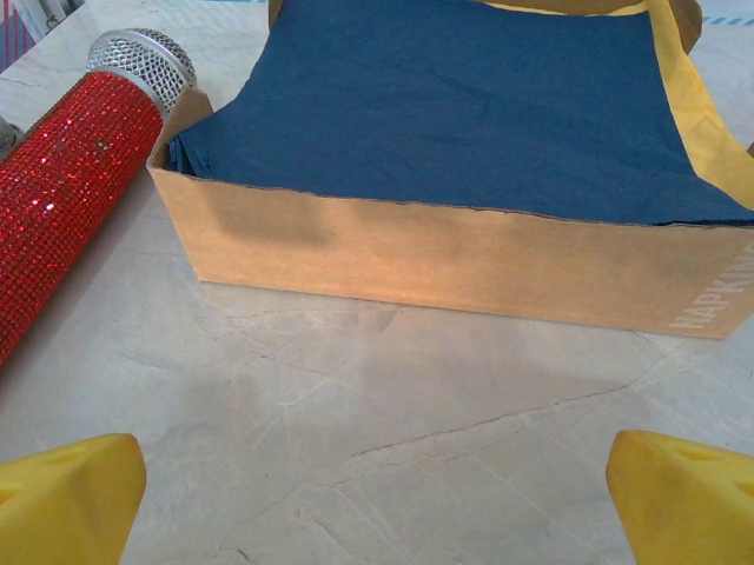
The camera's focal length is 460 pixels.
Given the gripper's current pointing direction, how far ahead of the fingertips is the napkin box at x=448, y=254? Give it in centimeters. Answer: Roughly 7.0 cm
What's the straight-line gap from fingertip to the red glitter microphone at x=71, y=177? Give it in centimeters. Answer: Roughly 16.0 cm
Should the end effector go left or right so it's aligned with the napkin box at x=448, y=254? Answer: Right
Up or down from the gripper's aim in the wrist cam: how far to the napkin box at x=448, y=254? Give it in centimeters. Answer: 1.5 cm up
